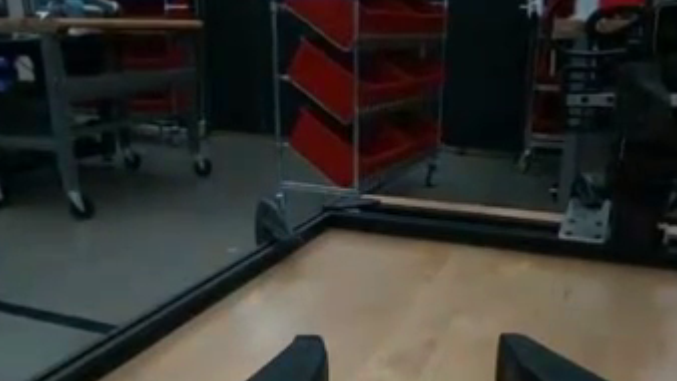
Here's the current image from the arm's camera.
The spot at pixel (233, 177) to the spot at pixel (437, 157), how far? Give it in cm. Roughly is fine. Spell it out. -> one hundred thirty centimetres
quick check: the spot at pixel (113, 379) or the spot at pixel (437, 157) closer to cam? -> the spot at pixel (113, 379)
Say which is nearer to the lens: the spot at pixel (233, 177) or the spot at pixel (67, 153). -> the spot at pixel (67, 153)
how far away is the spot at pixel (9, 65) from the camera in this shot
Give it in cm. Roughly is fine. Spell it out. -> three hundred fifty-one centimetres
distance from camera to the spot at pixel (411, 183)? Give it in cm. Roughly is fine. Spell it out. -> three hundred fifty-seven centimetres
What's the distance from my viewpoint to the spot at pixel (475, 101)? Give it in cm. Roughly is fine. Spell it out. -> four hundred five centimetres
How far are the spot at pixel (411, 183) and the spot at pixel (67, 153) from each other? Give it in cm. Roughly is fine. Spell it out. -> one hundred seventy-nine centimetres
